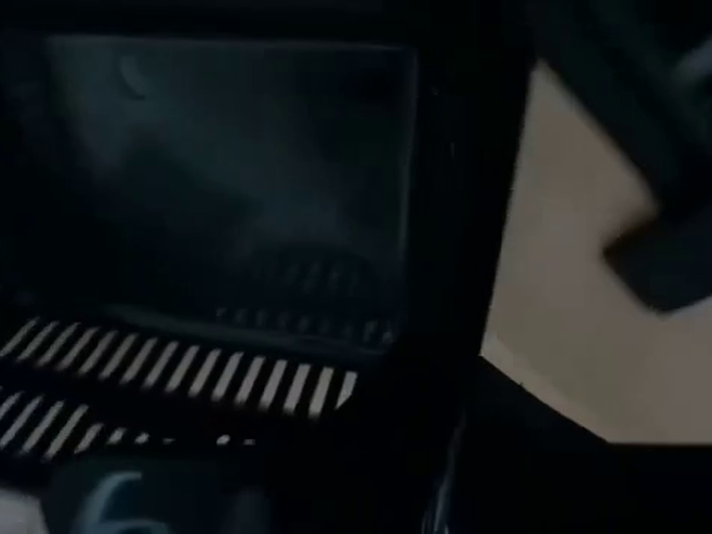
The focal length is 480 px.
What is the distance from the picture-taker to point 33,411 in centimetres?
17.0

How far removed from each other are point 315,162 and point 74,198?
0.296 ft

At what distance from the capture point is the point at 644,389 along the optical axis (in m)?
0.159

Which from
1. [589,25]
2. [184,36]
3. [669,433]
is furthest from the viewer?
[669,433]

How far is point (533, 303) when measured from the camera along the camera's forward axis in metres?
0.150

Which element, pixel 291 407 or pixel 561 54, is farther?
pixel 291 407

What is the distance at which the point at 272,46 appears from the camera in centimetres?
13.9

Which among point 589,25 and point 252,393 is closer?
point 589,25

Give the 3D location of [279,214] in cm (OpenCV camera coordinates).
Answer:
(-2.5, -1.8, 16.4)

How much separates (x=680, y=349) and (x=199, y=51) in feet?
0.585

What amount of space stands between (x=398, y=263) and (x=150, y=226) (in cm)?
9.0

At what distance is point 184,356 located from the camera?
18.3 cm

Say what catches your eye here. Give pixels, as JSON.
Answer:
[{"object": "side wall", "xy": [450, 297]}]

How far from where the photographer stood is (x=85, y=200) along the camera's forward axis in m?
0.176

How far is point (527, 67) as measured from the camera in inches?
4.71

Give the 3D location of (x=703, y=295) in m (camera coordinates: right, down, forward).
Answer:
(0.102, 0.008, 0.133)

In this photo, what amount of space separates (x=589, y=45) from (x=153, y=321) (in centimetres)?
17.4

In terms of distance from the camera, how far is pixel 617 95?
0.118 metres
